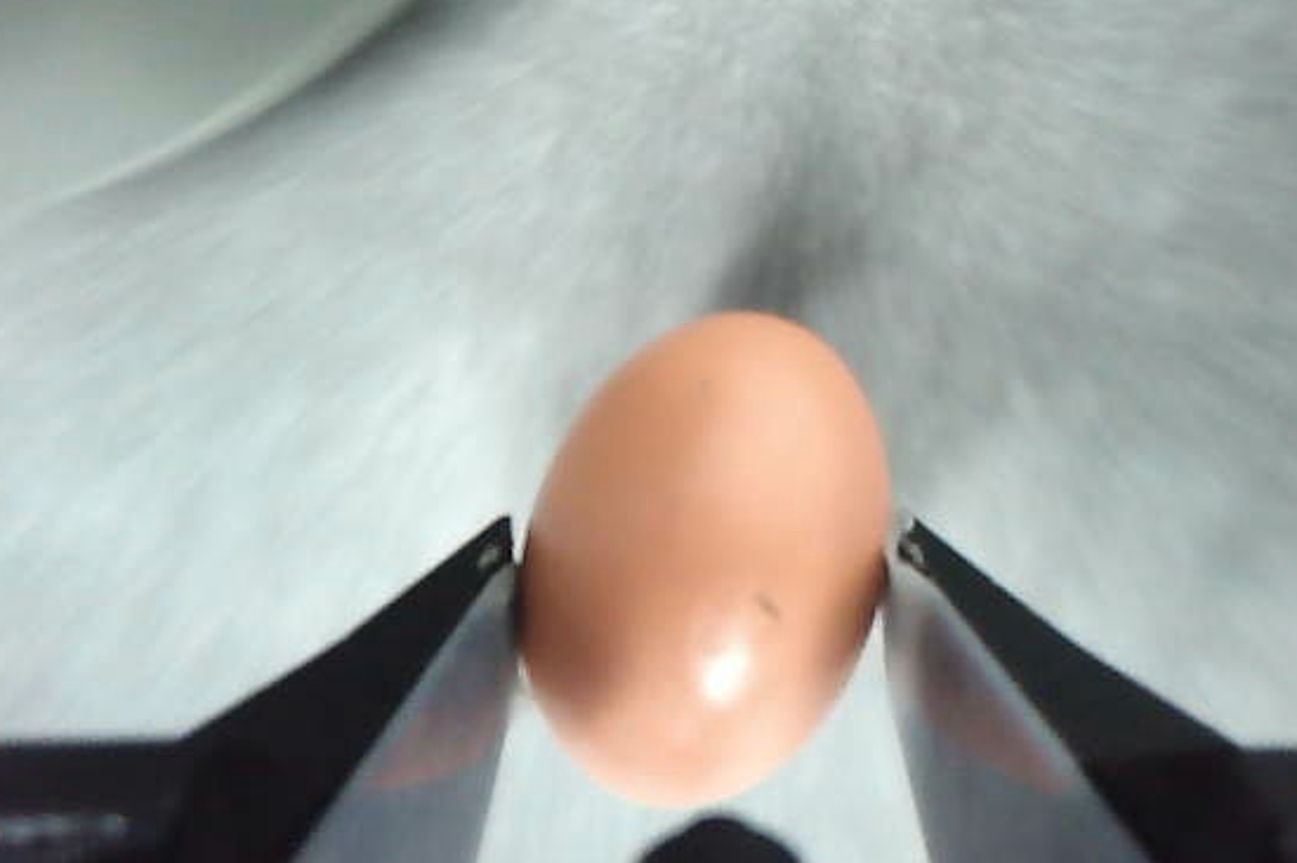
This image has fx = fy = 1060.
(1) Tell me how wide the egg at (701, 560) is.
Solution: Edge to edge, the egg at (701, 560) spans 3.9cm.
